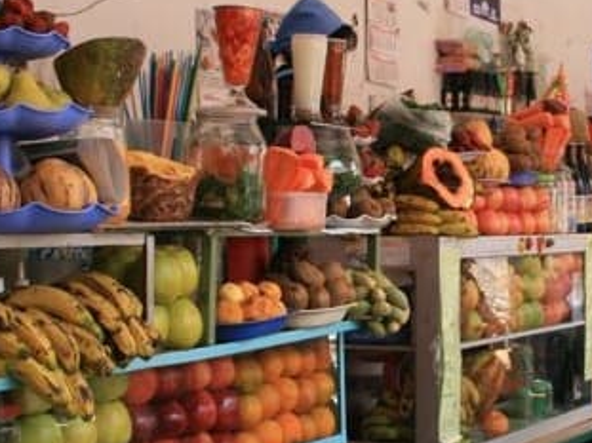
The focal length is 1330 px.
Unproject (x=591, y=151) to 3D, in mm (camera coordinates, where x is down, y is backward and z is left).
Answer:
(-265, -4907, -1103)

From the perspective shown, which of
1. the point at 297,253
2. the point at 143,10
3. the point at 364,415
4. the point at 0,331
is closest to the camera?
the point at 0,331

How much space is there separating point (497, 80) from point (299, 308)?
296 centimetres

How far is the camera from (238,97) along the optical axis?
9.73 ft

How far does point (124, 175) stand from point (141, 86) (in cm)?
102

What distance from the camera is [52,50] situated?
2.21 metres

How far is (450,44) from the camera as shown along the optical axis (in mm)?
5987

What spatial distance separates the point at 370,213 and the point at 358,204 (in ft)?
0.17

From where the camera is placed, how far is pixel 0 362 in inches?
79.4

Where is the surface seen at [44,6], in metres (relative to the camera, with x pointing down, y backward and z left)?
(-0.60, -3.84, 0.70)

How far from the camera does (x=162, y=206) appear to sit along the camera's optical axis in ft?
7.91

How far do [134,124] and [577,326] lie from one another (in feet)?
7.23

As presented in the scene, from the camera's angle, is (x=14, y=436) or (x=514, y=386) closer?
(x=14, y=436)

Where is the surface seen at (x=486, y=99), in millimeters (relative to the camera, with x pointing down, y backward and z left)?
(-501, -5425, -781)

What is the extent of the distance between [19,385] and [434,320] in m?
1.62

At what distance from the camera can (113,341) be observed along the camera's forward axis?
2.19m

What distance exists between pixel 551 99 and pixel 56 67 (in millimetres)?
2411

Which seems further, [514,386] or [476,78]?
[476,78]

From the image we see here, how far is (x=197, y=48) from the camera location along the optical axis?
4.45 metres

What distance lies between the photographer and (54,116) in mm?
2079

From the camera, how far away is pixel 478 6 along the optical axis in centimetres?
637

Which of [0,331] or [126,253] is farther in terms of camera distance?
[126,253]

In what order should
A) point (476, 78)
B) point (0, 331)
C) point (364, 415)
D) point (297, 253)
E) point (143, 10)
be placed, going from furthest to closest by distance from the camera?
point (476, 78)
point (143, 10)
point (364, 415)
point (297, 253)
point (0, 331)
